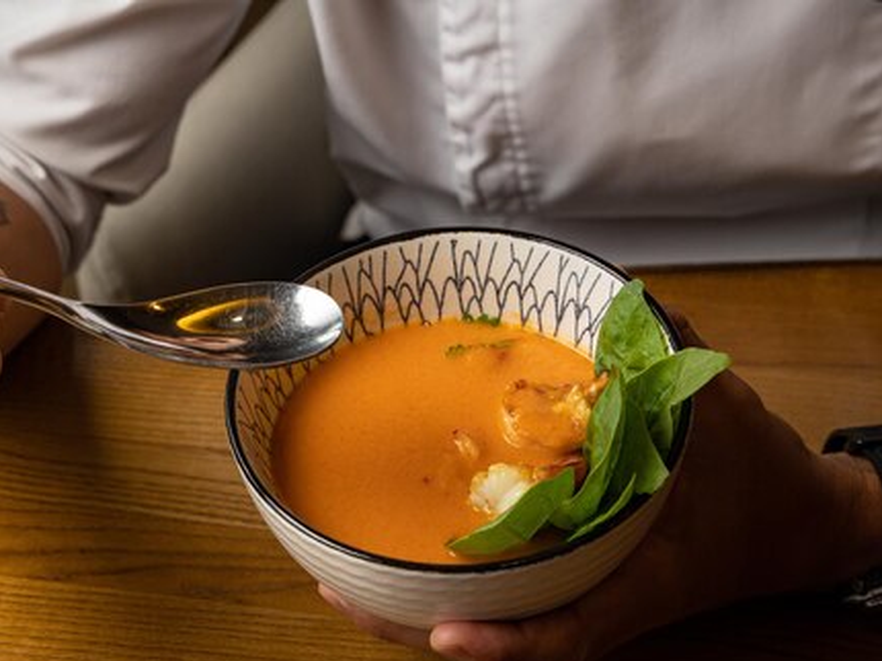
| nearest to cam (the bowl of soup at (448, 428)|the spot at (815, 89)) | the bowl of soup at (448, 428) |
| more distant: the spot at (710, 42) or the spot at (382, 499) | the spot at (710, 42) |
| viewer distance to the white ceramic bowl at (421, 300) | 64.9 cm |
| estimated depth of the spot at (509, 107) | 79.7 cm |
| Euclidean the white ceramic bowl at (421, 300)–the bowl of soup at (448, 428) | 5.9 cm |
